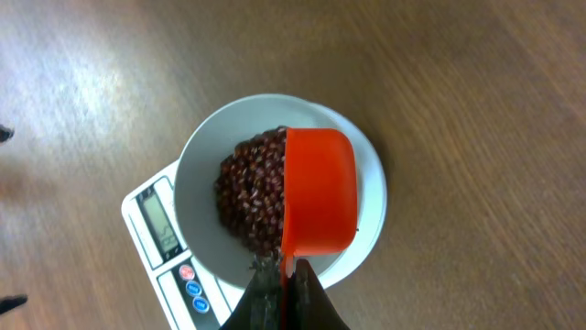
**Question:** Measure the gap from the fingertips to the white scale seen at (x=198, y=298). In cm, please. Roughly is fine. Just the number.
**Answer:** 19

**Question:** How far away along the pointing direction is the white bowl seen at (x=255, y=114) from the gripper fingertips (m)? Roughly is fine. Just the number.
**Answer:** 0.13

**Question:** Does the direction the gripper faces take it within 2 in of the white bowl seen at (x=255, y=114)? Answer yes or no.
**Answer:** yes

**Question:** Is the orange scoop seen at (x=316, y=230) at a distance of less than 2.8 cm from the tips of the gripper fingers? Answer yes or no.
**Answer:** yes

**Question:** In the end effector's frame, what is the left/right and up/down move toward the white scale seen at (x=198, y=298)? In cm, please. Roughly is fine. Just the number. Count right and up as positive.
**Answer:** [-8, -13]

